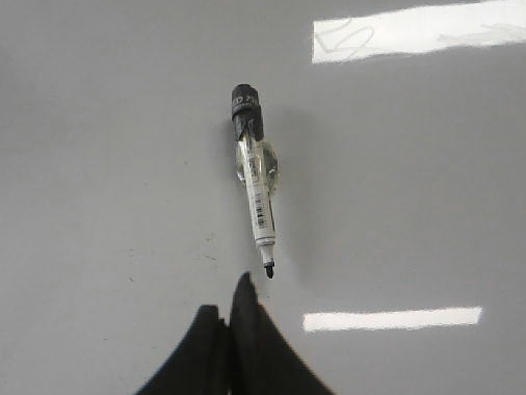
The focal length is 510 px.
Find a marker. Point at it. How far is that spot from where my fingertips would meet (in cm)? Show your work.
Where the fingertips would meet: pixel (231, 372), depth ~ 11.6 cm
Marker: pixel (256, 185), depth ~ 34.6 cm
Forward = object depth - fingertip depth = 34.6 - 11.6 = 23.0 cm
Right of the fingertips ~ 1.6 cm
Down from the fingertips ~ -6.1 cm
Total distance = sqrt(forward**2 + right**2 + down**2) = sqrt(23.0**2 + 1.6**2 + (-6.1)**2) = 23.8 cm
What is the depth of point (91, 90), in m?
0.400
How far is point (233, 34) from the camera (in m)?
0.402
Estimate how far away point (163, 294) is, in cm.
35.4
